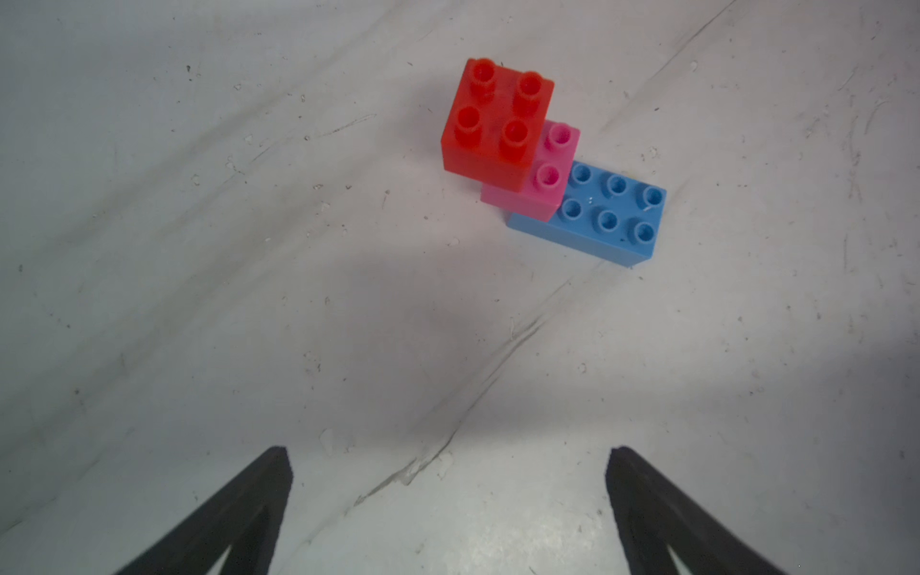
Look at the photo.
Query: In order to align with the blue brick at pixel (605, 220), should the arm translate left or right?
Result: Right, I think.
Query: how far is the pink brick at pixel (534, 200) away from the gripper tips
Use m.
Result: The gap is 0.092 meters.
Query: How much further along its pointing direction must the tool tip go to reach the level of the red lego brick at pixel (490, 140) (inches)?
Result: 2.2 inches in the pointing direction.
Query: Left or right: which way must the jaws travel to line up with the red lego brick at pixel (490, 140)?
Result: Right!
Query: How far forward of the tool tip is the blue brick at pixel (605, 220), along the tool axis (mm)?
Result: The blue brick at pixel (605, 220): 77 millimeters.
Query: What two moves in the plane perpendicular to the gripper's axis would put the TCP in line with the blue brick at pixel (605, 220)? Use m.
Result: You'd move 0.068 meters right and 0.047 meters up.
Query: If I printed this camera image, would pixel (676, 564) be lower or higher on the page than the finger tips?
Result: Pixel (676, 564) is lower in the camera image.
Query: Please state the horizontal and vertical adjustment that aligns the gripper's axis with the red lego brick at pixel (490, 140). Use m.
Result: Go 0.013 meters right and 0.079 meters up.
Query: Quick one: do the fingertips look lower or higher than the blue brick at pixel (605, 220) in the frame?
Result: In the frame, the fingertips appear lower than the blue brick at pixel (605, 220).
